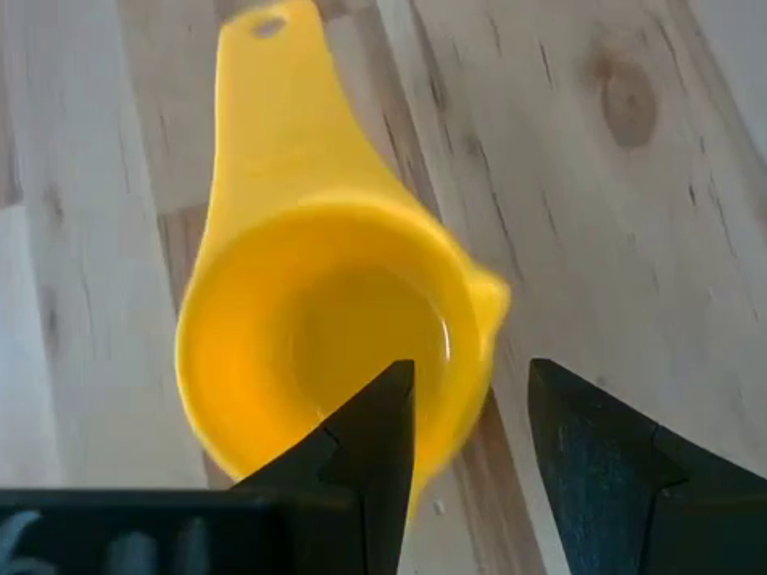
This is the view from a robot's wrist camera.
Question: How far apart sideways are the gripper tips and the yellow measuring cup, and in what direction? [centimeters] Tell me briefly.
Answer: Roughly 3.6 centimeters left.

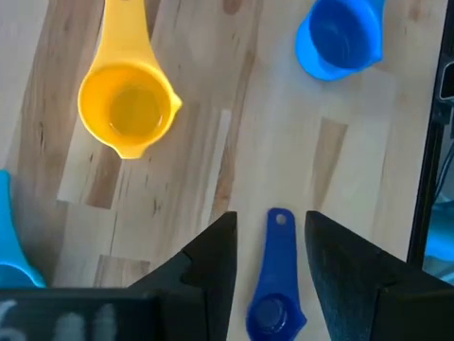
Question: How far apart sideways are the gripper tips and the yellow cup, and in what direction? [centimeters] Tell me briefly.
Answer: Roughly 11.6 centimeters left.

